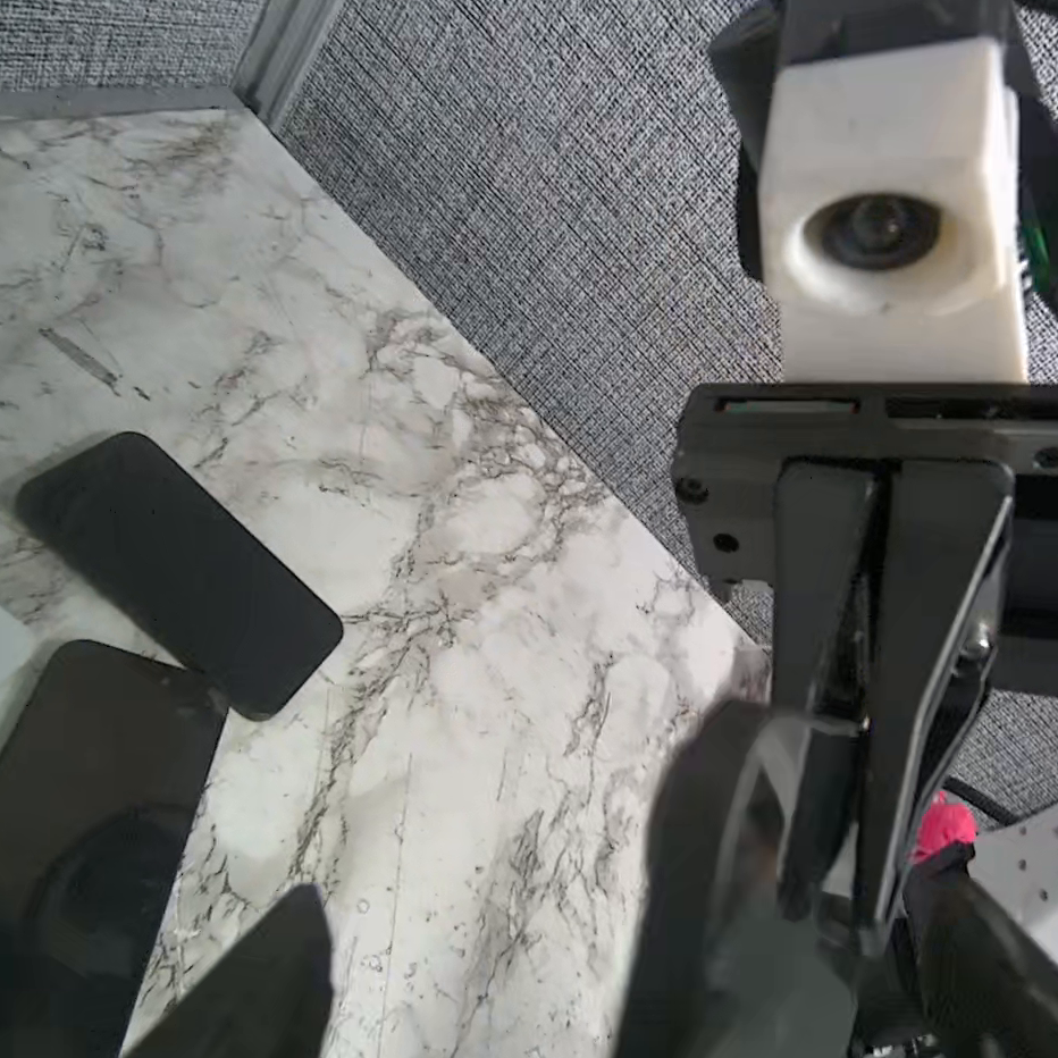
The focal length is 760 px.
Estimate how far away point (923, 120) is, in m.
0.10
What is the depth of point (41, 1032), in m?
0.25
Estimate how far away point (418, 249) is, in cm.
71.5
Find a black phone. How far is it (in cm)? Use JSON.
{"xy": [114, 509], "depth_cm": 36.1}
